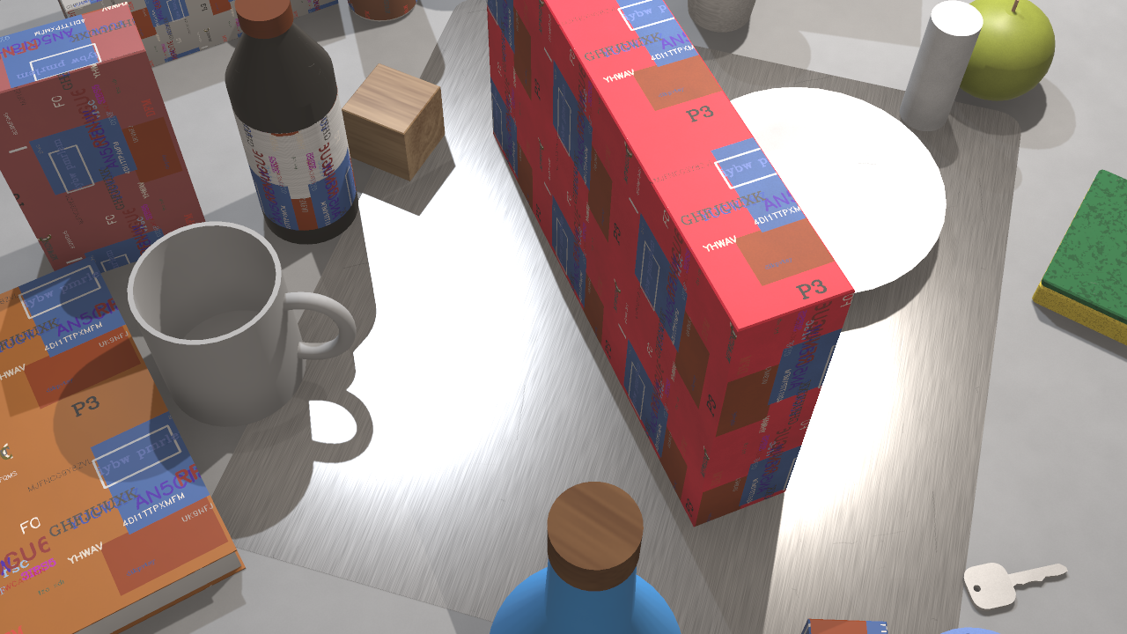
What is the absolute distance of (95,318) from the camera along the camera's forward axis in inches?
30.37

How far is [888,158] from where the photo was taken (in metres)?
0.866

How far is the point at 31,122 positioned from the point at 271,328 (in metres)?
0.173

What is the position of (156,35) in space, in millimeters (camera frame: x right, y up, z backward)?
(-286, 198, -903)

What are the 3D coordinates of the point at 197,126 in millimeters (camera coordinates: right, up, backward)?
(-254, 132, -892)

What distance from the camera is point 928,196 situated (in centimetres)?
83.9

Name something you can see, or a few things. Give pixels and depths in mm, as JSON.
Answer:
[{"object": "key", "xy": [1002, 583], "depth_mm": 706}, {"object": "box", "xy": [91, 141], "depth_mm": 733}]

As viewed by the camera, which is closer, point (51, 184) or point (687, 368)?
point (687, 368)

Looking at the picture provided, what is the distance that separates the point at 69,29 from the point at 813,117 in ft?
1.570

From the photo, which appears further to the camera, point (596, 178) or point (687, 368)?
point (596, 178)

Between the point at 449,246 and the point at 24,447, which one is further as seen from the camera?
the point at 449,246

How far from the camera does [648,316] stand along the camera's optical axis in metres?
0.679

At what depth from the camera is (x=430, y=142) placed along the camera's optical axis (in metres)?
0.871

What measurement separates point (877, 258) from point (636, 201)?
0.816 feet

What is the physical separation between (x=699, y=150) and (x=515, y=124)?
9.00 inches

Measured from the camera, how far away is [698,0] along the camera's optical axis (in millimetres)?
932

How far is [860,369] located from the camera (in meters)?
0.787

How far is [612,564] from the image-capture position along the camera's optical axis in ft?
1.285
